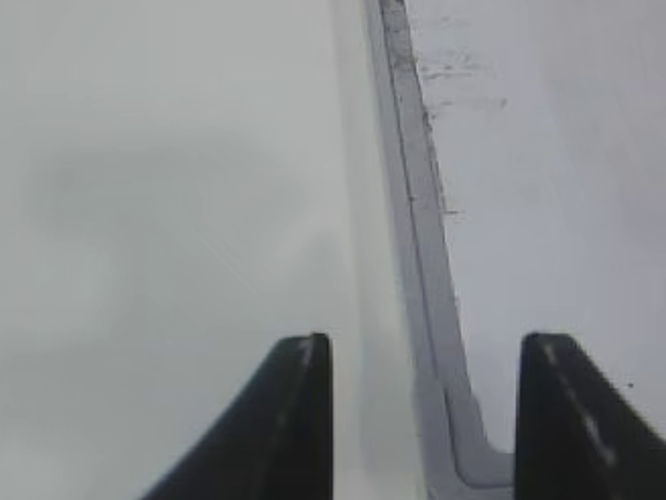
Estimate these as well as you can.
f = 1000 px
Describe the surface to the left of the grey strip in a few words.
a smooth, plain, pale surface
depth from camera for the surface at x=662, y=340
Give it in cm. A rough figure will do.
~33 cm
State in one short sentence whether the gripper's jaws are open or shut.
The gripper's jaws are open.
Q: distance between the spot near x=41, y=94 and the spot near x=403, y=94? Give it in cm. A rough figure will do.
~15 cm
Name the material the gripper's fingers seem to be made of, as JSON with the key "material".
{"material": "plastic or rubber"}
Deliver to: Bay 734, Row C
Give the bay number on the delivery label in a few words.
Bay 734
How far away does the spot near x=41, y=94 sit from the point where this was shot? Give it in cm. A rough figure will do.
~43 cm
